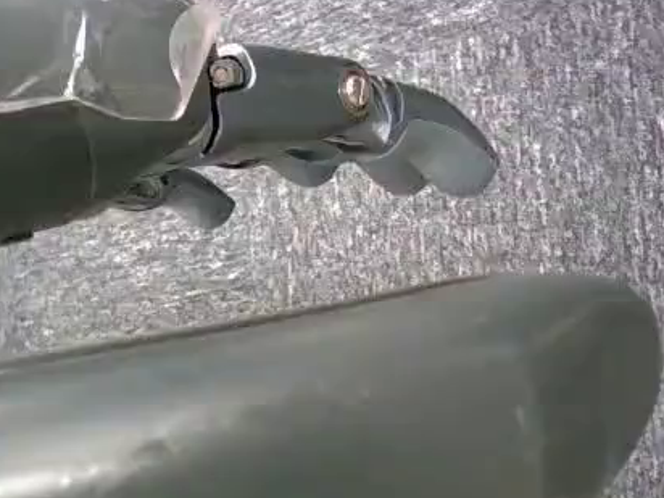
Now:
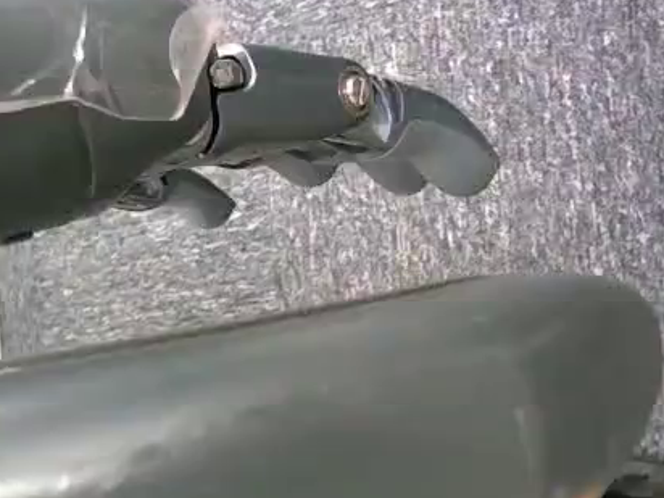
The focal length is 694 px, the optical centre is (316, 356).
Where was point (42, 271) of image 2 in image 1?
[23, 311]
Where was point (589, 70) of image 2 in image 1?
[557, 141]
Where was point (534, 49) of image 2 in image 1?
[506, 119]
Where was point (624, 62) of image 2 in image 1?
[591, 135]
